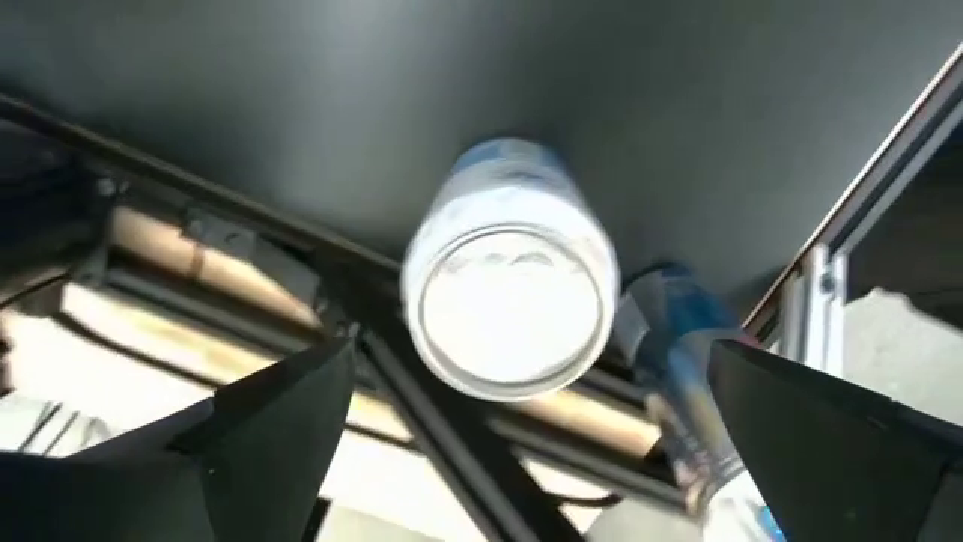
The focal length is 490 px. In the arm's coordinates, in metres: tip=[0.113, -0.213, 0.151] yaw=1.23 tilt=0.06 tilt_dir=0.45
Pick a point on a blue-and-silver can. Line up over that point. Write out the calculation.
Blue-and-silver can: at (509, 294)
Spot straight below the gripper: (513, 280)
Gap right in the image ≈ -0.001 m
Gap up in the image ≈ -0.004 m
Image right, in the arm's axes = (cos(yaw), sin(yaw)) = (cos(1.23), sin(1.23)) = (0.334, 0.942)
Image up, in the arm's axes = (-sin(yaw), cos(yaw)) = (-0.942, 0.334)
Move = gap right × image right + gap up × image up = -0.001 × (0.334, 0.942) + (-0.004) × (-0.942, 0.334) = (0.003, -0.002) m
Target = tip + move = (0.113, -0.213) + (0.003, -0.002) = (0.116, -0.215) m
Distance to move = √(0.003² + (-0.002)²) = 0.004 m
Already lined up (within 0.02 m)? 0.004 < 0.02, so yes
